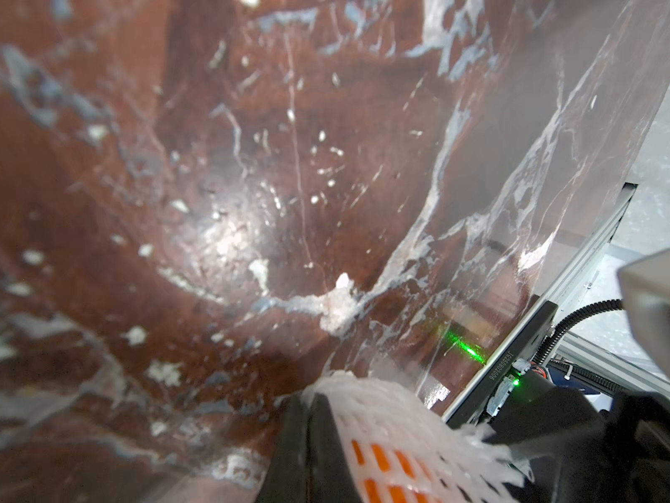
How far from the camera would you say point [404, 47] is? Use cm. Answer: About 6.9 cm from the camera.
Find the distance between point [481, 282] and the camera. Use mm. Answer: Roughly 169 mm from the viewpoint.
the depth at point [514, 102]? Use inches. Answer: That's 4.5 in.
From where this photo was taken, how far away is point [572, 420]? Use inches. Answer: It's 4.6 in away.
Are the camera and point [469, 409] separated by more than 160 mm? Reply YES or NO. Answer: YES
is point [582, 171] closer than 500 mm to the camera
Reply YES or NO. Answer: YES
